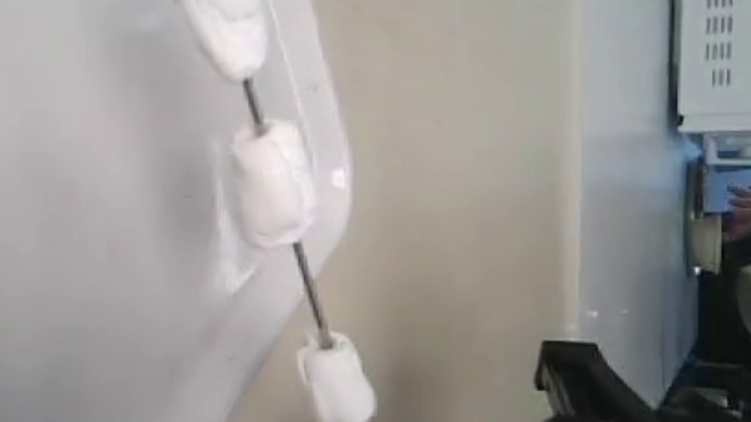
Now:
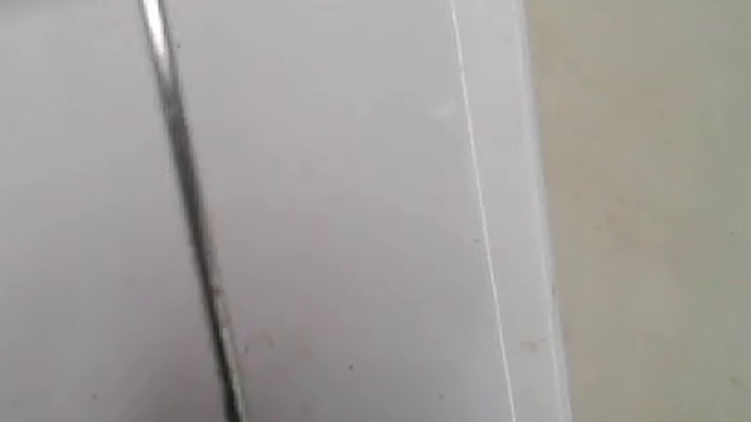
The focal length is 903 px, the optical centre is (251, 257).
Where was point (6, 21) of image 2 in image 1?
out of view
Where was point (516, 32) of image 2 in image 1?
out of view
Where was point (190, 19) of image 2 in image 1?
out of view
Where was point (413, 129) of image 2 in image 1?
out of view
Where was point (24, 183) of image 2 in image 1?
out of view
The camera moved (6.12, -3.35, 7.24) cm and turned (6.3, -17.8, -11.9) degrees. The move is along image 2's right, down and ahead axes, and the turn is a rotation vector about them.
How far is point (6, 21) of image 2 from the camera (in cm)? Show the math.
Same point in image 1: out of view, so can't triangulate
Depth ≈ 14.4 cm
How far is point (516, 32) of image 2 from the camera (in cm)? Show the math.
Same point in image 1: out of view, so can't triangulate
Depth ≈ 23.3 cm
